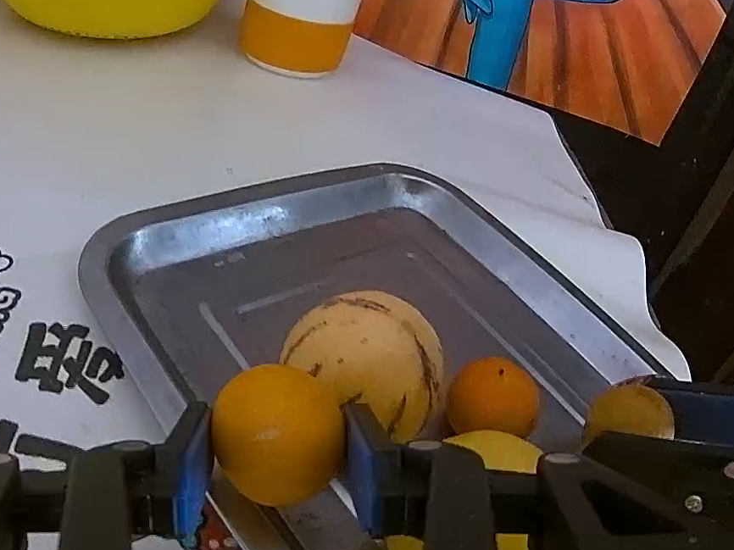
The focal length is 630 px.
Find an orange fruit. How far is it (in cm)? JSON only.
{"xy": [495, 392], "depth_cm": 19.9}
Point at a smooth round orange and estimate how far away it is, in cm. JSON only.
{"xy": [279, 435], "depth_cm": 12.9}
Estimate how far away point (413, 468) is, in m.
0.10
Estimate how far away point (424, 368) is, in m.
0.18
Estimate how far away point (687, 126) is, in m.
0.81
